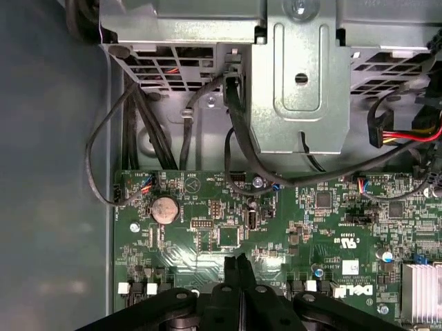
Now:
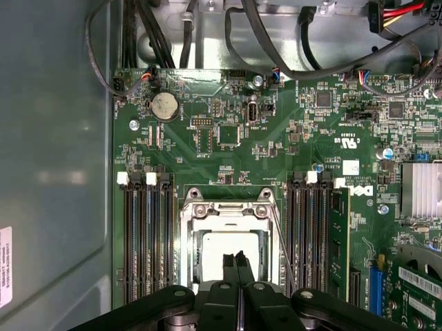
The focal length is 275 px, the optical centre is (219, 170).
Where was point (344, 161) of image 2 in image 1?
[343, 261]
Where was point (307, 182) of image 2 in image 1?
[306, 289]
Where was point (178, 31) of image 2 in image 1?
[178, 124]
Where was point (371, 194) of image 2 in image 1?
[370, 293]
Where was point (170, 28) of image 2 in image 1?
[170, 121]
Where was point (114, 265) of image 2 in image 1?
out of view
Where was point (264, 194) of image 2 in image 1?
hidden
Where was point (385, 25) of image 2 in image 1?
[384, 142]
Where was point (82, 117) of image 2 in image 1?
[83, 244]
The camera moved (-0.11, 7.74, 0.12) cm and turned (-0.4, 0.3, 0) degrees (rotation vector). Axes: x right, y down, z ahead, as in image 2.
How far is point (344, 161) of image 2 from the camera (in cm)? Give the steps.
Same point in image 1: (343, 261)
Lens distortion: small
Corrected for the turn = (343, 261) rotated by (0.4, -0.3, 0) degrees = (341, 259)
Disparity in y = 259 - 161 = 98 px
Pixels from centre = 259 - 170 = 89 px
Depth = (focal length · move down - pixels from centre · move ahead) / disparity = (275 · 7.74 - 89 · 0.12) / 98 = (2128.5 - 10.68) / 98 = 2117.82 / 98 = 21.6 cm
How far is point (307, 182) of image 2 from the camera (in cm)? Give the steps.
Same point in image 1: (306, 289)
Lens distortion: small
Corrected for the turn = (306, 289) rotated by (0.4, -0.3, 0) degrees = (304, 287)
Disparity in y = 287 - 182 = 105 px
Pixels from centre = 287 - 170 = 117 px
Depth = (focal length · move down - pixels from centre · move ahead) / disparity = (275 · 7.74 - 117 · 0.12) / 105 = (2128.5 - 14.04) / 105 = 2114.46 / 105 = 20.1 cm
